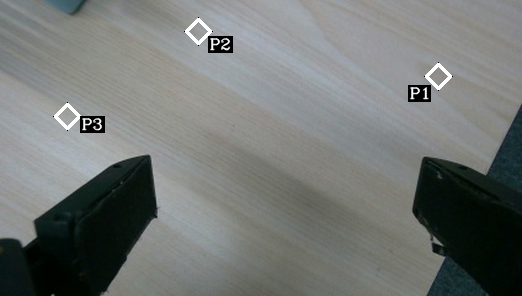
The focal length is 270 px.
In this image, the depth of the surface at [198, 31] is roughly 15.3 centimeters.
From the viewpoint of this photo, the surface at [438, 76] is 14.7 centimeters away.
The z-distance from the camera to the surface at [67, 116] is 15.0 centimeters.
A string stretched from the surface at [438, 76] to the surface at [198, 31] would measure 13.7 centimeters.
